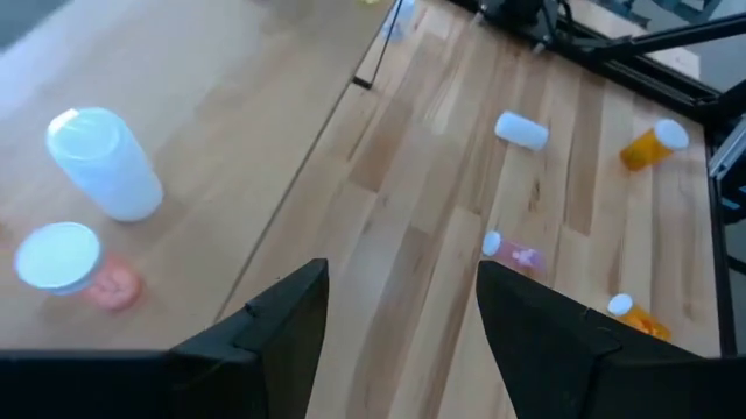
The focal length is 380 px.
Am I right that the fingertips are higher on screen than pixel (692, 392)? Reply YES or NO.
YES
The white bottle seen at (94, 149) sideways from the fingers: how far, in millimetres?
Left by 131 millimetres
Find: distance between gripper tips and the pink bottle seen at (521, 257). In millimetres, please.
About 351 millimetres
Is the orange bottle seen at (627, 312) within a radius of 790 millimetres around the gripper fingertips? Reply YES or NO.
YES
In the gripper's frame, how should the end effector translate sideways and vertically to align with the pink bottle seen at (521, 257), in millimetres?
Right by 153 millimetres, down by 137 millimetres
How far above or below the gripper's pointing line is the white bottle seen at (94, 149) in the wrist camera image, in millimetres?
Up by 26 millimetres
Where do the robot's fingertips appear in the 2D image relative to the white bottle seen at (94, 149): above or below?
Below
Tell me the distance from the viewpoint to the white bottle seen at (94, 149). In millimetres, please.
About 161 millimetres
